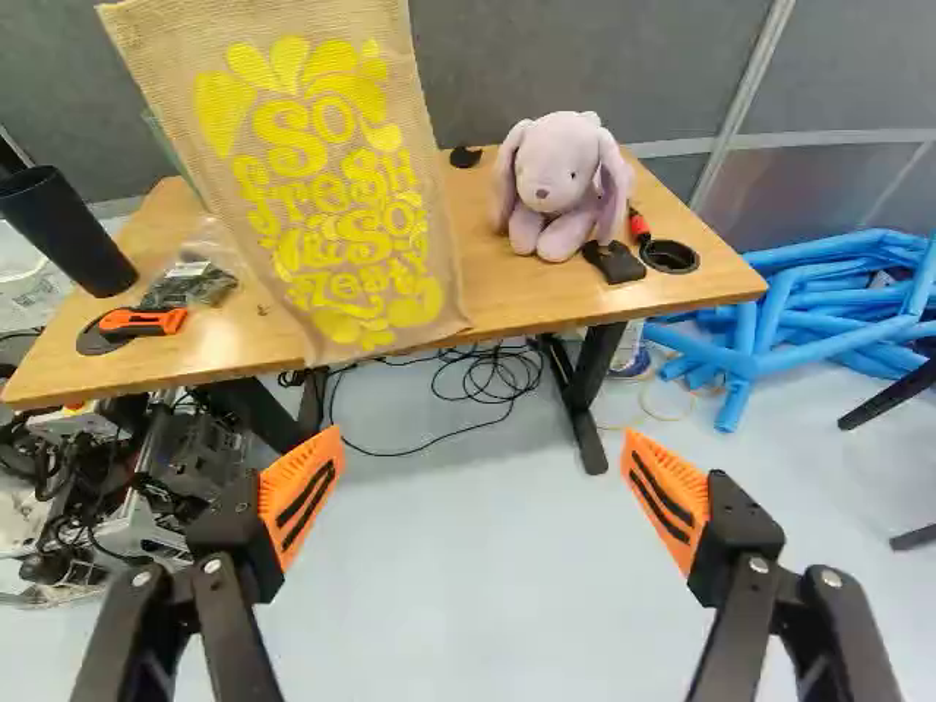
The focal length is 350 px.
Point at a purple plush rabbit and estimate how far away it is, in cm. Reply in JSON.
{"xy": [563, 189], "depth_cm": 47.0}
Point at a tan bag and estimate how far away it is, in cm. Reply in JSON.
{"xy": [315, 176], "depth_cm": 29.9}
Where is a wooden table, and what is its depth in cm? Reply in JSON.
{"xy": [585, 303], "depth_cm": 49.7}
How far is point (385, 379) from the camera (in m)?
1.290
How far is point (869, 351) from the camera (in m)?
1.250
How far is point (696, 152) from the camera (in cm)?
110.4
